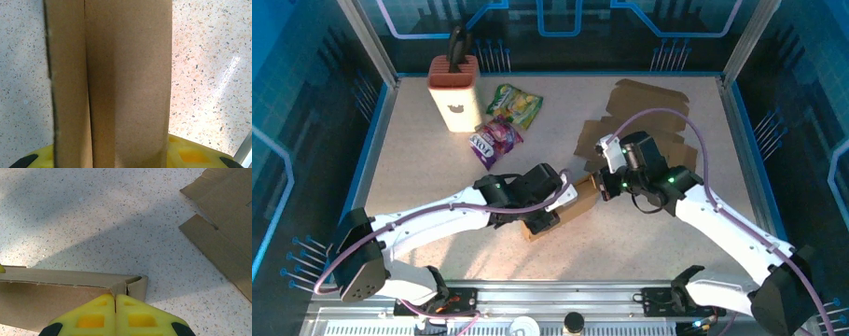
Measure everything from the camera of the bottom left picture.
How far to the side of the end effector does the sheet located at (230, 227) lie?
=> 16 cm to the right.
Forward gap along the gripper's pointing direction between gripper tips and the sheet located at (230, 227)?
=> Approximately 15 cm.
